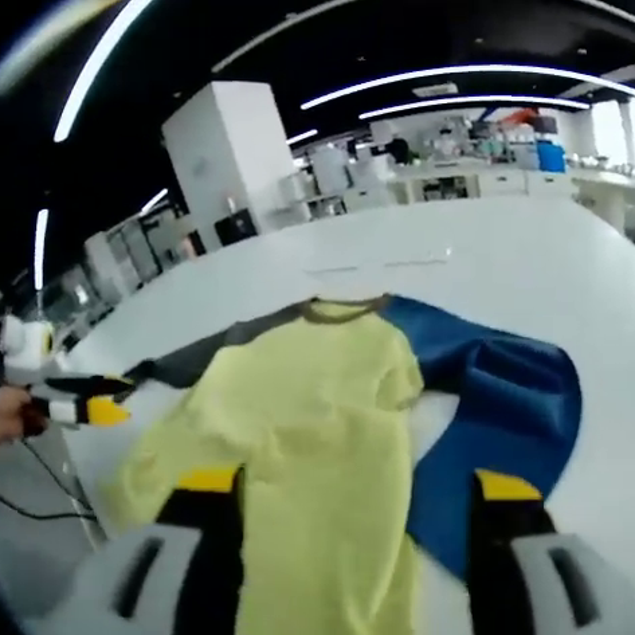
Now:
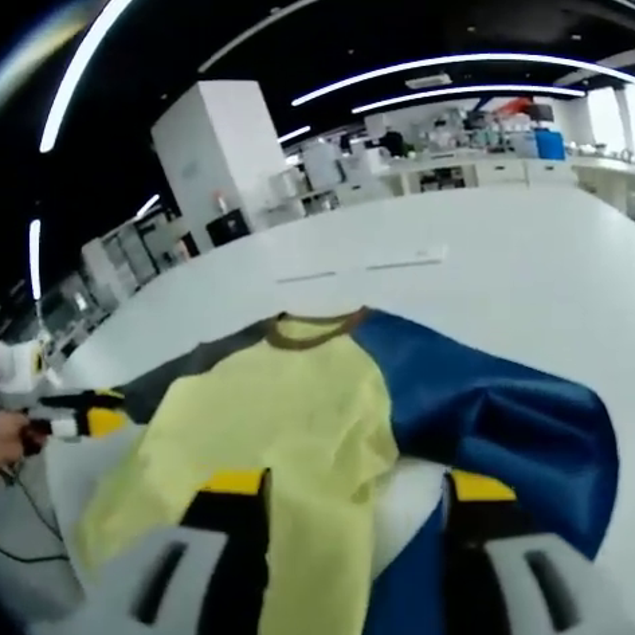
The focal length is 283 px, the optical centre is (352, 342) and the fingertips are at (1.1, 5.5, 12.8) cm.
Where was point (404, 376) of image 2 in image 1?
[427, 344]
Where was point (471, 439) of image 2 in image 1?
[478, 375]
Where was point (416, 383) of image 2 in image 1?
[437, 348]
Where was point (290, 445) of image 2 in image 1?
[326, 398]
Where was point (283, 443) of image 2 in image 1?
[320, 398]
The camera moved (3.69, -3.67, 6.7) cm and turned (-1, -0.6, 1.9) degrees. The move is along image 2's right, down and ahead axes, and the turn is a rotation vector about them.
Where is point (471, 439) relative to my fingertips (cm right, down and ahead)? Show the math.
Match in image 1: (478, 375)
Lens distortion: too large to triangulate
Depth by eye ≈ 13.9 cm
Right of the camera ≈ 6.6 cm
Down from the camera ≈ 5.3 cm
Offset = (right, down, depth) - fingertips = (6.6, 5.3, 13.9) - (1.1, 5.5, 12.8) = (5.5, -0.2, 1.1) cm
Between the fingers? no
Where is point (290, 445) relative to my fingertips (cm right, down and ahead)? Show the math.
Match in image 1: (326, 398)
Lens distortion: too large to triangulate
Depth by eye ≈ 19.4 cm
Right of the camera ≈ -4.5 cm
Down from the camera ≈ 7.5 cm
Offset = (right, down, depth) - fingertips = (-4.5, 7.5, 19.4) - (1.1, 5.5, 12.8) = (-5.6, 2.0, 6.6) cm
Between the fingers? no
